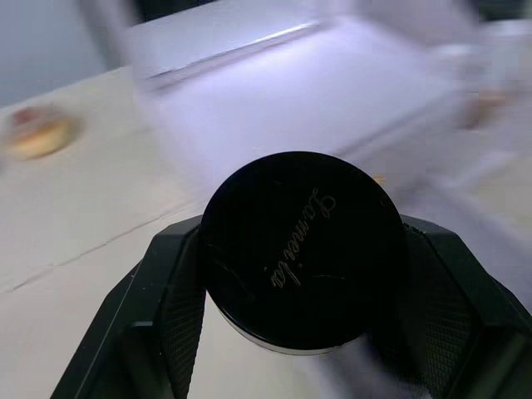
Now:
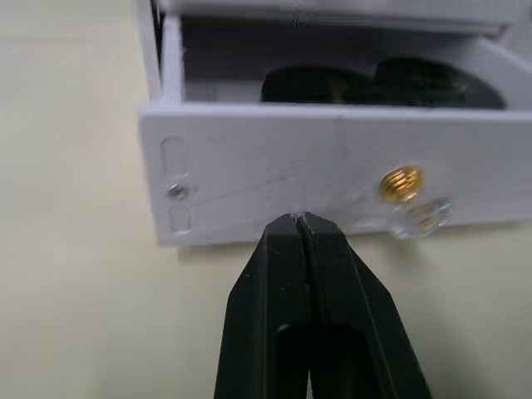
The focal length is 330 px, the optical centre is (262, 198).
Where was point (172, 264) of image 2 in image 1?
out of view
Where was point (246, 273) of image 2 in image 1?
on the gripper
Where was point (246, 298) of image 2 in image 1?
on the gripper
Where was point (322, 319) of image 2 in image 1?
on the gripper
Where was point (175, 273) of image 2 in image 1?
out of view
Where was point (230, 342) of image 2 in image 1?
on the gripper
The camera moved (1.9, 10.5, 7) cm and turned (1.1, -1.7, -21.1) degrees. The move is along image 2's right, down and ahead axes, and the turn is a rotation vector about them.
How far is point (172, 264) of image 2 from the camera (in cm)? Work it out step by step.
Same point in image 1: out of view, so can't triangulate
Depth ≈ 11.8 cm
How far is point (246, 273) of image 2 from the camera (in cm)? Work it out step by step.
Same point in image 1: it moves with the camera, so can't triangulate
Depth ≈ 7.2 cm
